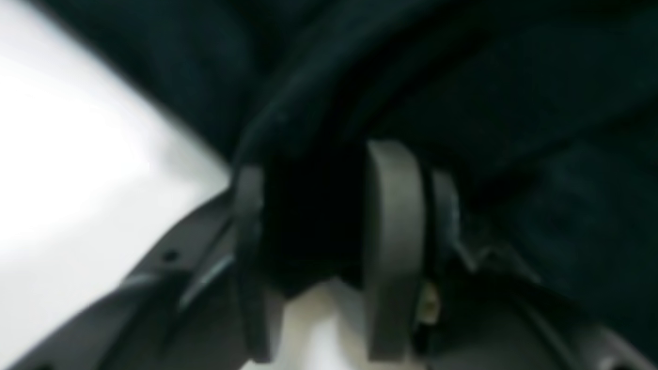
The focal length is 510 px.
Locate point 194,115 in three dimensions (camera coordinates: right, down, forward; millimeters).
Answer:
(-31, -16, 121)

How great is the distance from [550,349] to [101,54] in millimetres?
112

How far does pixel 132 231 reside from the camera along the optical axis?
12.0 cm

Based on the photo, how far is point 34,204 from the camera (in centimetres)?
11.7

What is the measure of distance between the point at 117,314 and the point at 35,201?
63 mm

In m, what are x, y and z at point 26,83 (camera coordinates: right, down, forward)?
(-0.070, -0.024, 0.121)

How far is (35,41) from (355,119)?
7.7cm

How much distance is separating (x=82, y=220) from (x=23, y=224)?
0.041 ft

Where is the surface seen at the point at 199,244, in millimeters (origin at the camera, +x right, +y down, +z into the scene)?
(-22, 10, 88)

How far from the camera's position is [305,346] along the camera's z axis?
0.406 ft

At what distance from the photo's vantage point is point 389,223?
0.287 ft

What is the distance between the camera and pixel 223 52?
0.12 meters

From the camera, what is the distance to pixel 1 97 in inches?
4.71

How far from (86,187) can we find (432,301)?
0.08 meters

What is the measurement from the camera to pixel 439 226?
0.287 feet

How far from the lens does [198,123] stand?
0.399 feet

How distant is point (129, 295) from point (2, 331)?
0.06m

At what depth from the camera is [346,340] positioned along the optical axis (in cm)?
12.5
